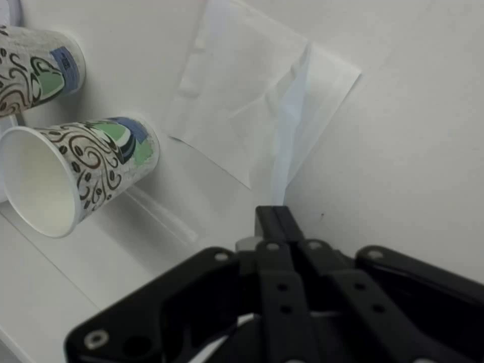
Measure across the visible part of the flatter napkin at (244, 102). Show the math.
True size ≈ 12.4 cm
Edges: (211, 159), (289, 29)
Apparent size = √((289 - 211)² + (159 - 29)²) = 152 px
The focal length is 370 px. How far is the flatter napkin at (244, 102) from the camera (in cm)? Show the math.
Distance from the camera = focal length × true size / apparent size = 370 × 12.4 / 152 = 30.2 cm
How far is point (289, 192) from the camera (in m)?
0.30
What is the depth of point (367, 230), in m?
0.28
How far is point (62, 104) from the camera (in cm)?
40.4
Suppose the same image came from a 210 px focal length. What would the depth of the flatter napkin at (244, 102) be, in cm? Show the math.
Distance from the camera = focal length × true size / apparent size = 210 × 12.4 / 152 = 17.1 cm
